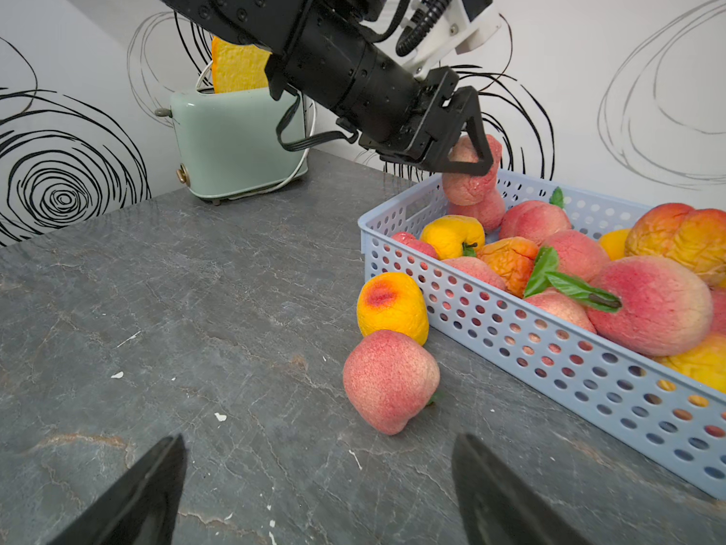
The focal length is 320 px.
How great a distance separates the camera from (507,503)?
0.246 feet

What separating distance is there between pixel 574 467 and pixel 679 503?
6.0 centimetres

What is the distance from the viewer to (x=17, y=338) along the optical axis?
0.303 metres

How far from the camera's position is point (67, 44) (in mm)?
451

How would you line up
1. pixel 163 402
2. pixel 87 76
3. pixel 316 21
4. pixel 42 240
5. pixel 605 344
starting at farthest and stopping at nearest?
1. pixel 87 76
2. pixel 42 240
3. pixel 163 402
4. pixel 605 344
5. pixel 316 21

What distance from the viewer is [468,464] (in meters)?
0.092

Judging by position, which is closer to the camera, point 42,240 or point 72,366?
point 72,366

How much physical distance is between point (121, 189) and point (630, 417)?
788mm

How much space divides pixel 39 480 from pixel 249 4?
0.347 metres

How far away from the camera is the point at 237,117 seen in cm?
50.1

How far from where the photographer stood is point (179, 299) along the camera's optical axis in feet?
1.203

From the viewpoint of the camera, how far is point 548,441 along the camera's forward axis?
0.278m

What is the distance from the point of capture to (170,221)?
50.3cm

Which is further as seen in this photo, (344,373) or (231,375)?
(231,375)

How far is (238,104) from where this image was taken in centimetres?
49.3

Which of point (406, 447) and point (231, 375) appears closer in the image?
point (406, 447)

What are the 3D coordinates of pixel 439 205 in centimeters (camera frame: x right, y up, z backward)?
(10.6, 9.2, -48.8)

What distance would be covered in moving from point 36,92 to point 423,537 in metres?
0.739

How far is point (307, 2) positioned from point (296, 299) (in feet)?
0.872

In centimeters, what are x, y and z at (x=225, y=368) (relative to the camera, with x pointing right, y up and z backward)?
(-13.5, -8.7, -30.0)

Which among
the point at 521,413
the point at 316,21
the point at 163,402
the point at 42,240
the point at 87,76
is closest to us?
the point at 316,21

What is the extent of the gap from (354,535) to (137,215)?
551 mm

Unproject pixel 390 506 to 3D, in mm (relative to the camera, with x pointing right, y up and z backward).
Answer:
(17, -150, -230)
